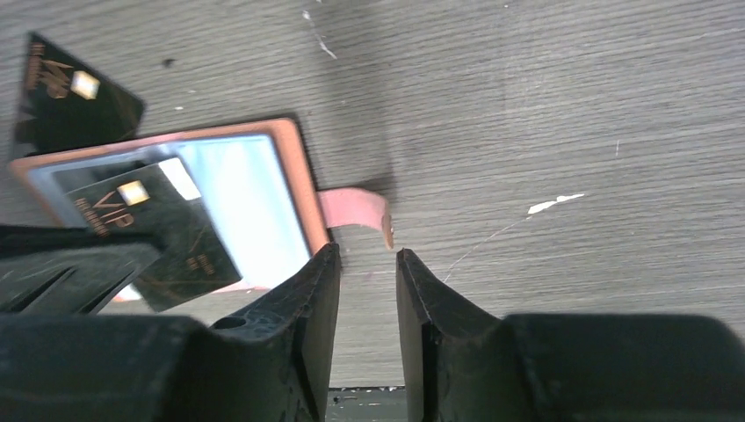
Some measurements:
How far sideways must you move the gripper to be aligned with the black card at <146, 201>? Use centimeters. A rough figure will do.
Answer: left by 11 cm
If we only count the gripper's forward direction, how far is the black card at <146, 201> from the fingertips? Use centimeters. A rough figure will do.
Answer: 4 cm
